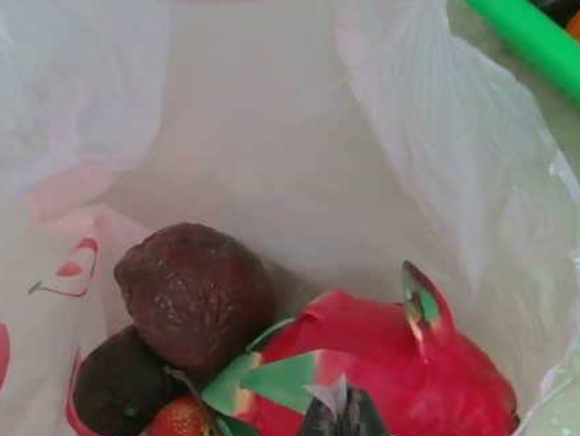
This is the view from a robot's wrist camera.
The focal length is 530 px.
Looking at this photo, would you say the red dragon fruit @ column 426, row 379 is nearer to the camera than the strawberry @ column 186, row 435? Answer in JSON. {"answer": true}
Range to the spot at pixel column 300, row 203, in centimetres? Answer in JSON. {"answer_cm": 32.9}
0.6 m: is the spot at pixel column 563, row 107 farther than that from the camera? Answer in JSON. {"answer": false}
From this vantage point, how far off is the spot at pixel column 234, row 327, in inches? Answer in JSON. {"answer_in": 10.4}
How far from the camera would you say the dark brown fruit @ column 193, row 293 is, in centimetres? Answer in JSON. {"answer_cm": 25.8}
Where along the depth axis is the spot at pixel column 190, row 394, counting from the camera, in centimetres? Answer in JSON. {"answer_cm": 27.4}
